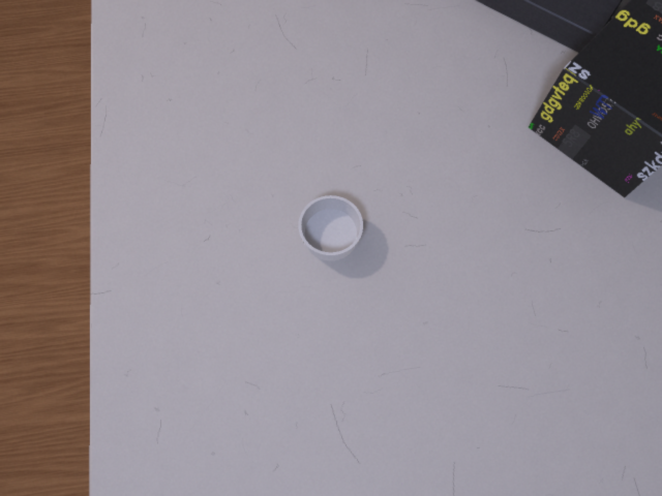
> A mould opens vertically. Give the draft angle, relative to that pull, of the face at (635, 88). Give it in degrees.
90
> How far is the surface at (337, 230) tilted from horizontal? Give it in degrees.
0
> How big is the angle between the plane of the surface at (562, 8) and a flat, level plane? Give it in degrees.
0
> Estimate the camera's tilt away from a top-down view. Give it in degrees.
20
